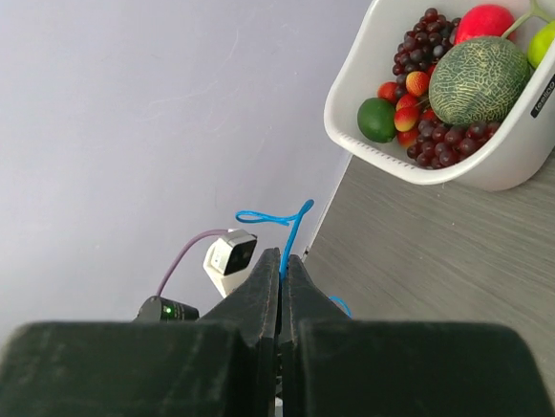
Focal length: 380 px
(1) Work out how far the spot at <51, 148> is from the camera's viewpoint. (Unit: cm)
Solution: Maybe 63.0 cm.
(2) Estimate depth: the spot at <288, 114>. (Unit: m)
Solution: The camera is 0.774 m from the spot at <288, 114>.
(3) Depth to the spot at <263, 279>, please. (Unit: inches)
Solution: Around 4.4 in.
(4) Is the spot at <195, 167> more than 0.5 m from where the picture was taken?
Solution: Yes.
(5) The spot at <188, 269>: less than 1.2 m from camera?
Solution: Yes.
